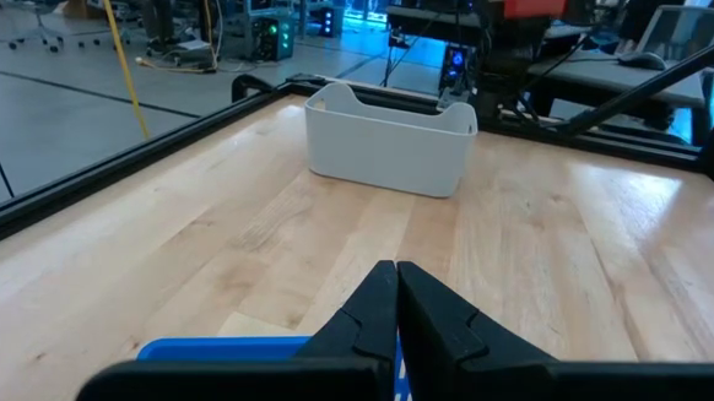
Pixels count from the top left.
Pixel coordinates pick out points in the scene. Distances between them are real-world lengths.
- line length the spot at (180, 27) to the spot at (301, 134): 168 inches
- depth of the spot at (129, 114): 111 inches
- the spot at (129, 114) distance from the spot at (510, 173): 117 inches
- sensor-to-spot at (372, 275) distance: 4 inches
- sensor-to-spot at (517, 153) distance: 24 inches
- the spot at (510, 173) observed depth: 22 inches
